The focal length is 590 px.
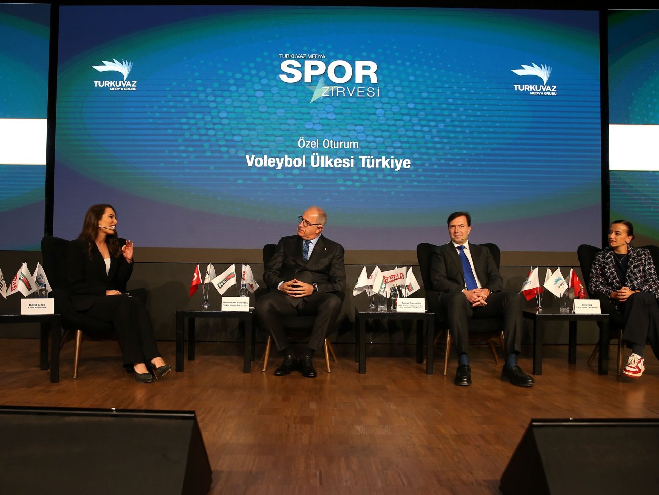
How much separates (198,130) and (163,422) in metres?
4.30

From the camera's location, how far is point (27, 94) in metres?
5.52

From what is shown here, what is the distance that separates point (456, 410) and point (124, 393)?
1.90 metres

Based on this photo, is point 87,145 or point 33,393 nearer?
point 33,393

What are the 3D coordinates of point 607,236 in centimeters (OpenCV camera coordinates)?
(263, -10, 565)

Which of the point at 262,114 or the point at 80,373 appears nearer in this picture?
the point at 80,373

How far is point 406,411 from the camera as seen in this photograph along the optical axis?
312cm

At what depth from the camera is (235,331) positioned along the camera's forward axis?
5483 millimetres

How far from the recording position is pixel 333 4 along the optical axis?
558 cm

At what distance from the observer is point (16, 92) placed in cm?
552

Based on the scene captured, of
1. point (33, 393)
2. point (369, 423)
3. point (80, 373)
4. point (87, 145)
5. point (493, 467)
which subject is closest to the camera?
point (493, 467)

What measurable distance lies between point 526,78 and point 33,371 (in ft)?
16.2

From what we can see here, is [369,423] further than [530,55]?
No

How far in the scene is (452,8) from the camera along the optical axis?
18.5ft

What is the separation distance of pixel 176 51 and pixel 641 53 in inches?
176

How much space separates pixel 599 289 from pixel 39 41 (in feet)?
17.8

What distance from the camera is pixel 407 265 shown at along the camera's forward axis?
5.49 m

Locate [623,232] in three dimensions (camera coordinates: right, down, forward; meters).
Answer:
(2.22, -0.11, 4.51)

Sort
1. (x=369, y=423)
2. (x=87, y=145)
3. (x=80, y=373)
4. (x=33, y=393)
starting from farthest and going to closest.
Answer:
(x=87, y=145) > (x=80, y=373) > (x=33, y=393) > (x=369, y=423)

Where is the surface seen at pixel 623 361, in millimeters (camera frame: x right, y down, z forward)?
(2321, 898, 4710)

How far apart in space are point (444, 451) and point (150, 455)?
1.35m

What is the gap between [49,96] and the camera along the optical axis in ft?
18.1

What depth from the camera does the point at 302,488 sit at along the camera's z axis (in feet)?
6.65
